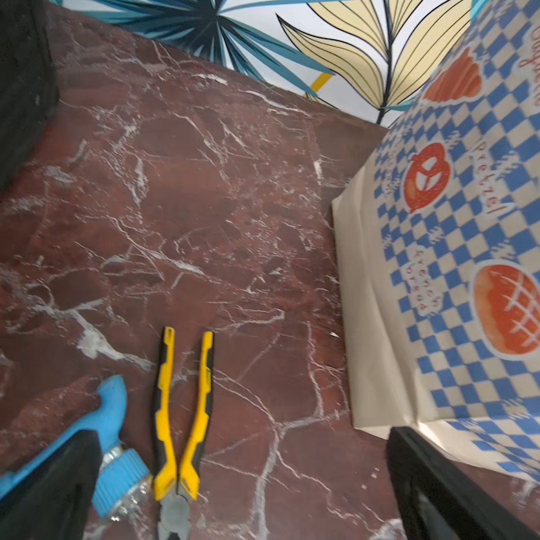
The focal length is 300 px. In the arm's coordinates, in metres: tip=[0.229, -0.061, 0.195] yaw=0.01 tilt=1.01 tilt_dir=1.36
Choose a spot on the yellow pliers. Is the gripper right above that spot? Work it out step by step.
Yellow pliers: at (174, 490)
Spot straight below the gripper: (170, 444)
Error right in the picture ≈ 0.007 m
Error up in the picture ≈ -0.029 m
Picture right, in the arm's axes = (cos(yaw), sin(yaw)) = (cos(0.01), sin(0.01)) = (1.000, 0.010)
Picture up, in the arm's axes = (-sin(yaw), cos(yaw)) = (-0.010, 1.000)
Move = error right × picture right + error up × picture up = 0.007 × (1.000, 0.010) + (-0.029) × (-0.010, 1.000) = (0.007, -0.029) m
Target = tip + move = (0.229, -0.061) + (0.007, -0.029) = (0.236, -0.090) m
Length of the move = √(0.007² + (-0.029)²) = 0.030 m
Lined up (within 0.02 m)? 0.030 ≥ 0.02, so no
